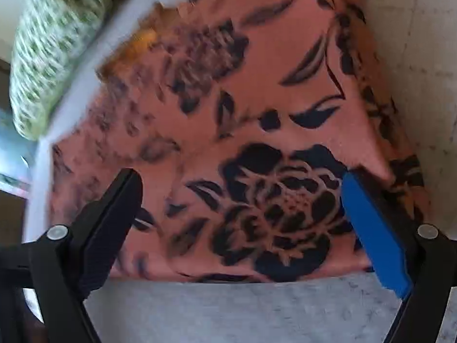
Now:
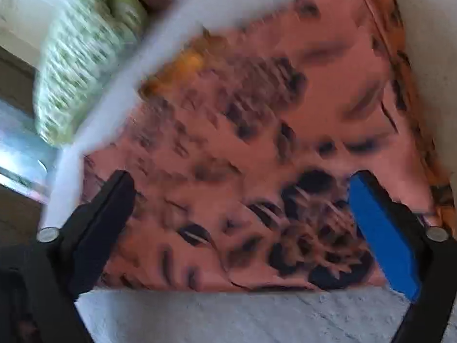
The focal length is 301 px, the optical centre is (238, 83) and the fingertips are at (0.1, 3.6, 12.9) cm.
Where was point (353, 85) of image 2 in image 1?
[297, 45]
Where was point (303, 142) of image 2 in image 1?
[243, 112]
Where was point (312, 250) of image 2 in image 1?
[259, 234]
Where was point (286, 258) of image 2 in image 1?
[231, 244]
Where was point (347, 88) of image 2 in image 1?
[290, 48]
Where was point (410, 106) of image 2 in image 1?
[360, 65]
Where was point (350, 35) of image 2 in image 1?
out of view
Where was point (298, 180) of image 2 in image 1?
[240, 155]
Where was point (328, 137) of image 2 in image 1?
[270, 105]
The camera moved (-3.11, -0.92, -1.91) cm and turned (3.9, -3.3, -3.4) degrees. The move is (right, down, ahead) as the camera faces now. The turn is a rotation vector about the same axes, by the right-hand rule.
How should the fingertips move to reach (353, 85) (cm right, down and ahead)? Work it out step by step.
Same point in image 1: (297, 45)
Lens distortion: too large to triangulate
Depth ≈ 18.2 cm
Right of the camera ≈ 7.4 cm
Down from the camera ≈ 0.1 cm
From the fingertips = (right, down, depth) - fingertips = (7.4, 0.1, 18.2) - (0.1, 3.6, 12.9) = (7.3, -3.5, 5.3) cm
Between the fingers? no
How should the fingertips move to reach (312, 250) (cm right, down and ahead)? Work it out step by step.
Same point in image 1: (259, 234)
Lens distortion: too large to triangulate
Depth ≈ 14.4 cm
Right of the camera ≈ 4.1 cm
Down from the camera ≈ 9.2 cm
From the fingertips = (right, down, depth) - fingertips = (4.1, 9.2, 14.4) - (0.1, 3.6, 12.9) = (4.0, 5.6, 1.5) cm
Between the fingers? no
